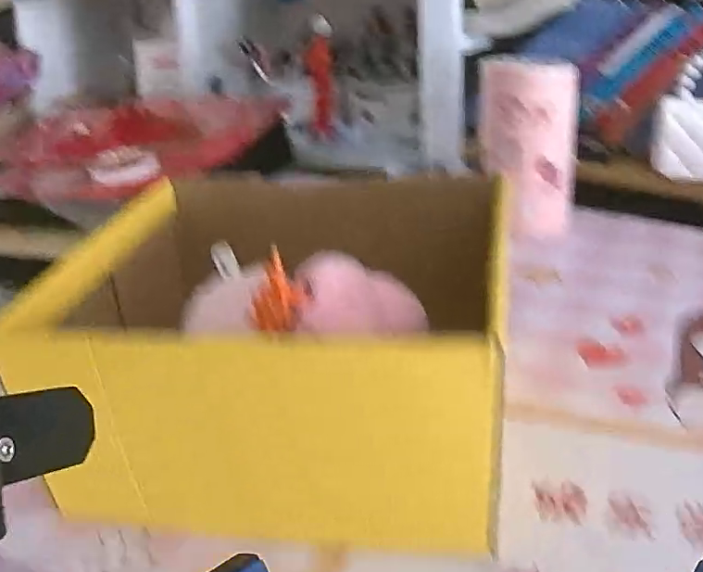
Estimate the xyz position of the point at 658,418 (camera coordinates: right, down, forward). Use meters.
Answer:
(0.186, 0.078, 0.387)

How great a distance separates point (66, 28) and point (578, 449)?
47.88 inches

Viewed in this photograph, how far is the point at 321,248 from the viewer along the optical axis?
0.484m

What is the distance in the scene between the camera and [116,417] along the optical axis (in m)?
0.306

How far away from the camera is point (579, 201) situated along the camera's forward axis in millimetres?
755

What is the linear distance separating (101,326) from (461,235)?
23.7 centimetres

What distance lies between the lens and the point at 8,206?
0.780 meters

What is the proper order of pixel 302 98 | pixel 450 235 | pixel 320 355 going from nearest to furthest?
pixel 320 355 → pixel 450 235 → pixel 302 98

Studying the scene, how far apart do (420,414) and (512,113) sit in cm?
40.4

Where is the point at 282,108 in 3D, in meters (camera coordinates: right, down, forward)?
(-0.094, -0.230, 0.873)

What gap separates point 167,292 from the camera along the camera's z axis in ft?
1.593

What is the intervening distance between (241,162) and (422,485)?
593mm

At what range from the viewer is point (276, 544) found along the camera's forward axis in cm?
32.6

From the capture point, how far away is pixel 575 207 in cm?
75.7

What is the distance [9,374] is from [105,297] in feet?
0.342

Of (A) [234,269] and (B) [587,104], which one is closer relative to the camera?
(A) [234,269]

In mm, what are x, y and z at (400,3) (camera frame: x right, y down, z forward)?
(60, -439, 1009)

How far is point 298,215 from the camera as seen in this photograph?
0.477 meters

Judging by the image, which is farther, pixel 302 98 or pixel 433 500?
pixel 302 98

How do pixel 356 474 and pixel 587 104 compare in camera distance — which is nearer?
pixel 356 474

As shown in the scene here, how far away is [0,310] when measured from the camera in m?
1.489

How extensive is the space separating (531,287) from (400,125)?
1.513 ft

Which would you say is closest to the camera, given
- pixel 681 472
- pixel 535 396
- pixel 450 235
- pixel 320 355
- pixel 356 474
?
pixel 320 355
